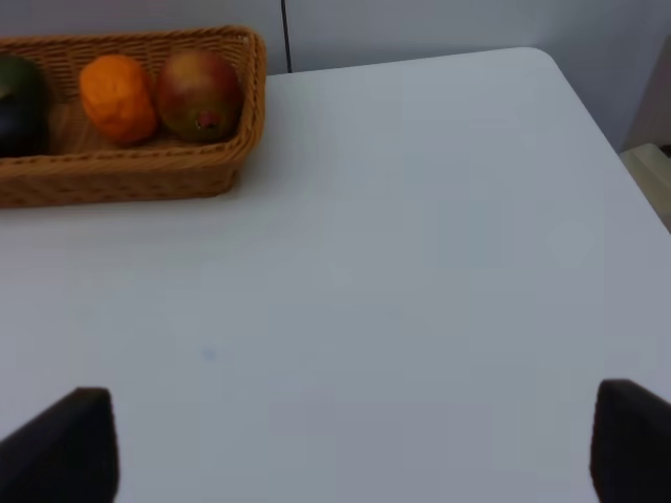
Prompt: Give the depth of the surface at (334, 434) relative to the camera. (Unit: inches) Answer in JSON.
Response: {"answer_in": 15.3}

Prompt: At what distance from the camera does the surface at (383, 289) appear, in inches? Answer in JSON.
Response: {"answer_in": 18.2}

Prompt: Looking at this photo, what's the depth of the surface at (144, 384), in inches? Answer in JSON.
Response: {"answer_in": 16.5}

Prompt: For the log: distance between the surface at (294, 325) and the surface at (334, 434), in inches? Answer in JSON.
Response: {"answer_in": 3.4}

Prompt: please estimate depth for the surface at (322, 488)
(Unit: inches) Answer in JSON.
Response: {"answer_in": 14.5}

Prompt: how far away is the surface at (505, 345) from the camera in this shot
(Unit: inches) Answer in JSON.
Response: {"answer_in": 16.8}

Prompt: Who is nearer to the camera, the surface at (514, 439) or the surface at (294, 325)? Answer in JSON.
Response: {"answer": "surface at (514, 439)"}

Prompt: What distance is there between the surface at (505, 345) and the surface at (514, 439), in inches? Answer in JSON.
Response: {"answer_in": 2.6}

